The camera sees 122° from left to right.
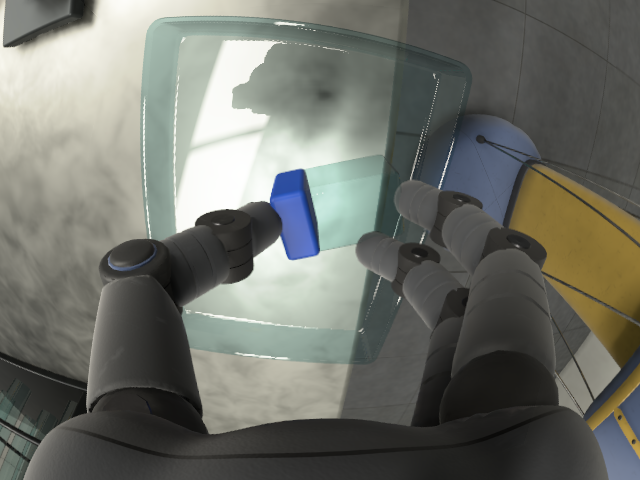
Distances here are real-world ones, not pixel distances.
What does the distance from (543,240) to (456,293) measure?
0.916m

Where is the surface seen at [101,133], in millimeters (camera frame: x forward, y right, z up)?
(233, -218, 106)

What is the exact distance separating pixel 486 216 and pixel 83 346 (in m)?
0.583

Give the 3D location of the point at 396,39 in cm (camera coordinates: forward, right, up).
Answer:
(21.3, 6.6, 17.2)

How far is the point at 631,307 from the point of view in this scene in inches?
16.33

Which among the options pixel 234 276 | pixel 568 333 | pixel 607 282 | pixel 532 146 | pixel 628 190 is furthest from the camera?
pixel 568 333

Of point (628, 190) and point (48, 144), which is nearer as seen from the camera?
point (48, 144)

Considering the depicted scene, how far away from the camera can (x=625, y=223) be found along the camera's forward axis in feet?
1.517

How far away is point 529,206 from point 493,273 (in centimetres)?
100.4

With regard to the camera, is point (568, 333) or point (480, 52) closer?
point (480, 52)

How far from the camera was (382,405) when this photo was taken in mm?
1898

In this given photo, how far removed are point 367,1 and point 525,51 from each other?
114.2cm

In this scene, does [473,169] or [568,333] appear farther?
[568,333]

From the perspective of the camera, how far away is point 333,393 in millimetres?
450

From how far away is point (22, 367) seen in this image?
0.409 meters

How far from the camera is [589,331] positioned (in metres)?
1.801

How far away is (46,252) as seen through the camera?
0.961 ft

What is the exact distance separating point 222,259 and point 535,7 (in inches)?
56.94

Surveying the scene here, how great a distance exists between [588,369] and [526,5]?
2786 millimetres

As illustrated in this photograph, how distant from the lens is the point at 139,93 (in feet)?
0.722

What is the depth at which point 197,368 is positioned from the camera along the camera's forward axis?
406mm

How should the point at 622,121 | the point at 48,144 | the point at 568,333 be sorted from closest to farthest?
1. the point at 48,144
2. the point at 622,121
3. the point at 568,333

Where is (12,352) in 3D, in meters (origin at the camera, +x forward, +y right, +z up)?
(0.413, -0.737, -0.270)
